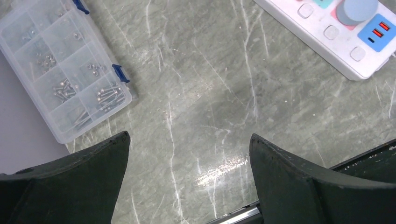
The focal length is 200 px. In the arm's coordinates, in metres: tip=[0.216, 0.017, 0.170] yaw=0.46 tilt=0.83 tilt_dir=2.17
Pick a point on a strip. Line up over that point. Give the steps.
Strip: at (346, 56)
Spot straight below the gripper: (209, 117)
Gap right in the image ≈ 0.172 m
Gap up in the image ≈ 0.084 m
Image right, in the arm's axes = (cos(yaw), sin(yaw)) = (cos(0.46), sin(0.46)) = (0.896, 0.444)
Image up, in the arm's axes = (-sin(yaw), cos(yaw)) = (-0.444, 0.896)
Move = gap right × image right + gap up × image up = 0.172 × (0.896, 0.444) + 0.084 × (-0.444, 0.896) = (0.117, 0.152) m
New position = tip + move = (0.216, 0.017) + (0.117, 0.152) = (0.333, 0.169) m
Length of the move = √(0.117² + 0.152²) = 0.192 m
Lined up to begin with (within 0.02 m)? 0.192 ≥ 0.02, so no
